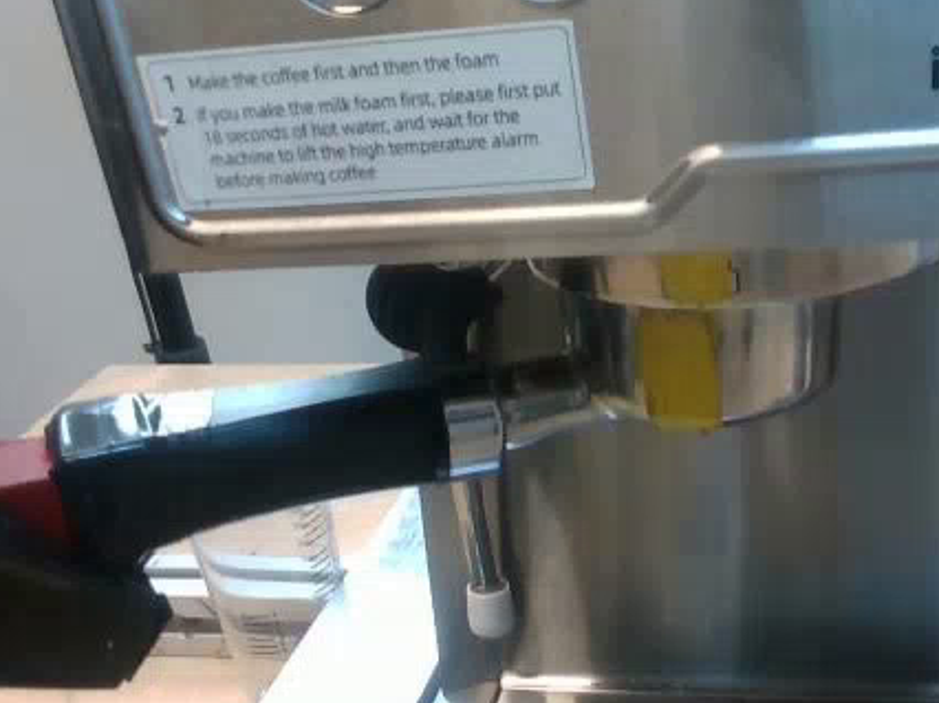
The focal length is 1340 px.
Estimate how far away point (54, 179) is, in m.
1.255
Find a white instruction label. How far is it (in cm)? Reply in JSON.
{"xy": [470, 111], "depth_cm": 20.7}
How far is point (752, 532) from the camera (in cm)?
36.5
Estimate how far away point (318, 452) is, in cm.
27.5
